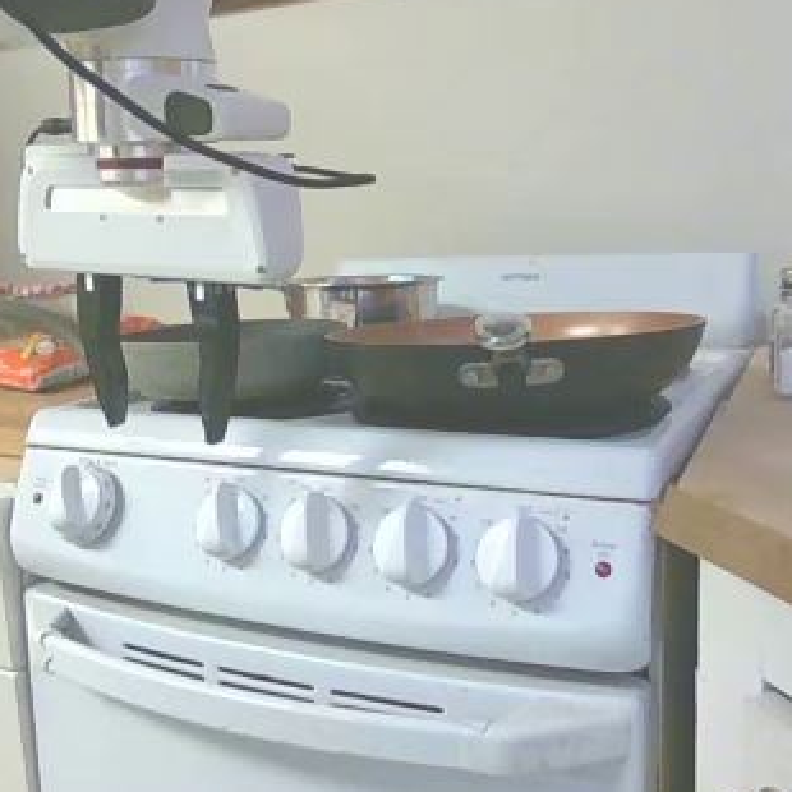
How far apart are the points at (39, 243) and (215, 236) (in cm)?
14.1
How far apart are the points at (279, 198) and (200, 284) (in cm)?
7.4
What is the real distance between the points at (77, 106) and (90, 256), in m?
0.094
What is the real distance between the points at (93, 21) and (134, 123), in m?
0.064
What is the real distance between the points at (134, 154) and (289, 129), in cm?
9.1
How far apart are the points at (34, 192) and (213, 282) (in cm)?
14.4
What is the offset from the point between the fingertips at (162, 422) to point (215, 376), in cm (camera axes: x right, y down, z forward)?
3.8, -3.1, -3.5
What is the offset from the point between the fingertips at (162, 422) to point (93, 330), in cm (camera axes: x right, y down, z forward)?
-4.4, -5.8, 0.3
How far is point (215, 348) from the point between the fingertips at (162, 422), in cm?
7.5
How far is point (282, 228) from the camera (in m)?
0.562
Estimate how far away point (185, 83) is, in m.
0.569
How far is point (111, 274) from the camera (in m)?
0.639
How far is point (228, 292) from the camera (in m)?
0.589
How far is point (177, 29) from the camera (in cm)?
56.7
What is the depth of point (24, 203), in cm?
64.5
